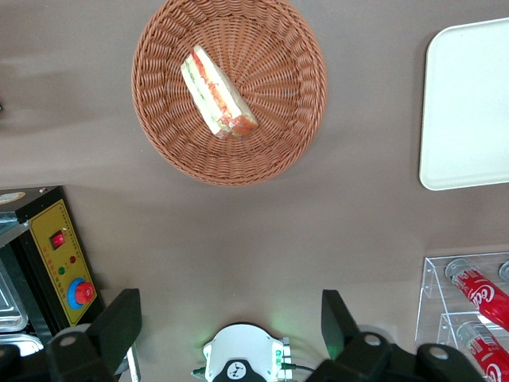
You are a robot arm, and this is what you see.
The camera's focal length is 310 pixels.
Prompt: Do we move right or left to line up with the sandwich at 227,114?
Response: Left, no doubt.

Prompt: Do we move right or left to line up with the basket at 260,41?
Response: Right, no doubt.

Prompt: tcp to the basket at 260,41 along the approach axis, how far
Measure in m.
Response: 0.35 metres.

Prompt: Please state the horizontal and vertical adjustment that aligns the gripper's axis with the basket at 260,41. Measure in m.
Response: Go 0.02 metres to the right and 0.23 metres up.

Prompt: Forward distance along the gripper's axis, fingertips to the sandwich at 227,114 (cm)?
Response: About 26 centimetres, forward only.

